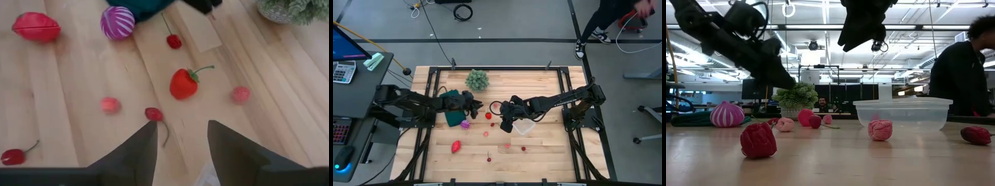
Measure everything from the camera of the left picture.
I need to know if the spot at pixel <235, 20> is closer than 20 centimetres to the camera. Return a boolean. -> false
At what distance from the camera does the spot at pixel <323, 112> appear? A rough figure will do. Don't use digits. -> twenty-seven centimetres
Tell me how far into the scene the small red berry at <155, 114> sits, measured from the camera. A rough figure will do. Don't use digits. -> twenty-six centimetres
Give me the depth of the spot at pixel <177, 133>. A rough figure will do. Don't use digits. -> twenty-seven centimetres
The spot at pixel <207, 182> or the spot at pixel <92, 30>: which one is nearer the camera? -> the spot at pixel <207, 182>
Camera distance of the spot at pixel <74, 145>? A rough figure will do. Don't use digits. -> twenty-eight centimetres
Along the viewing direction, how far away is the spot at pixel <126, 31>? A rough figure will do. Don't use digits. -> thirty-one centimetres
